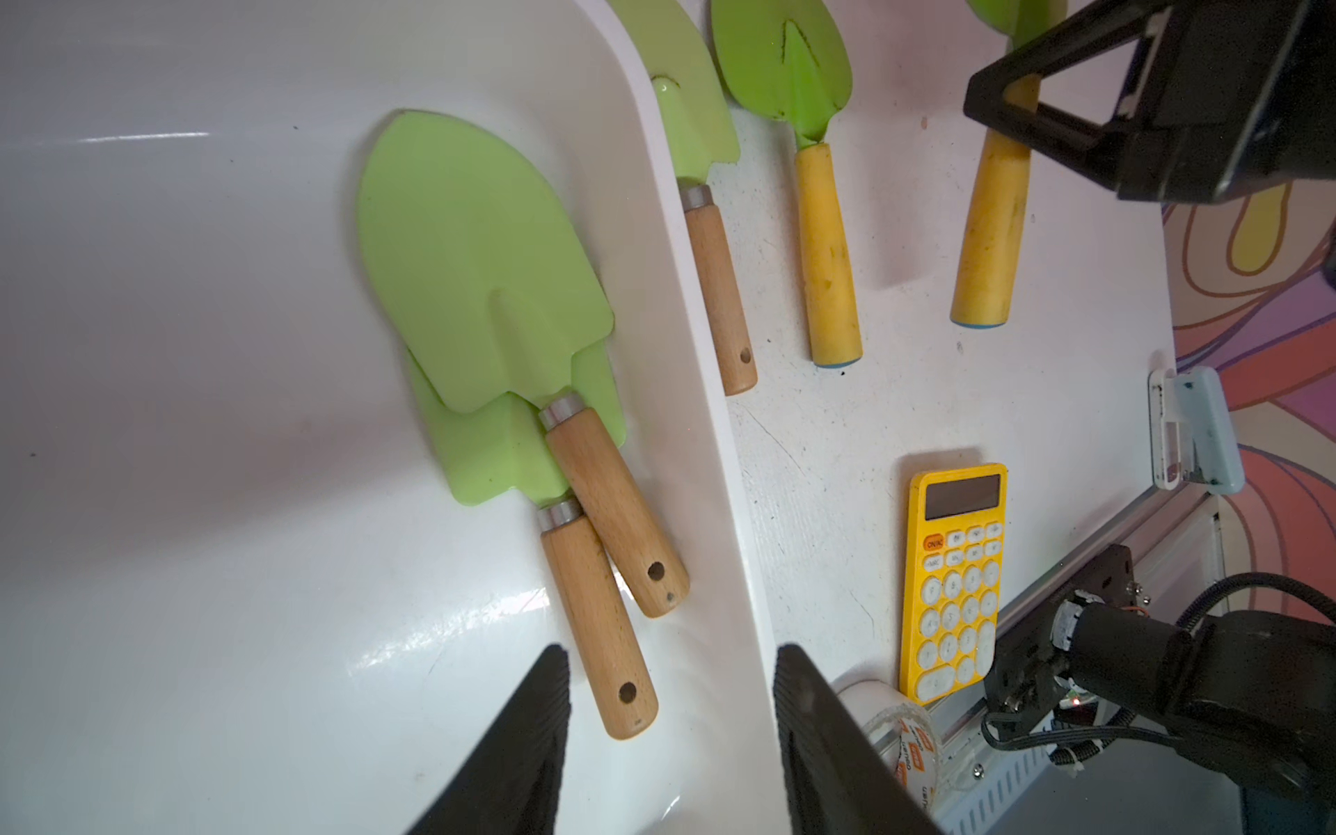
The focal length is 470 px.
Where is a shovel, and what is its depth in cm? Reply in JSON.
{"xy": [776, 39], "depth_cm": 21.9}
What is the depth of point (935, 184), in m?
0.292
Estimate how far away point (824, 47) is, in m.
0.221
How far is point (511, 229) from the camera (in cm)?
17.6
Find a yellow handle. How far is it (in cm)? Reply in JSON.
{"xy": [828, 273], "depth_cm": 22.8}
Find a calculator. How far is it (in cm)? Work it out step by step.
Location: (957, 499)
Opposite edges: (947, 693), (959, 469)
Size in pixels = √((959 − 947)² + (693 − 469)²) = 224 px
Actual size ≈ 13.3 cm
Depth = focal length × actual size / size in pixels = 470 × 13.3 / 224 = 27.9 cm
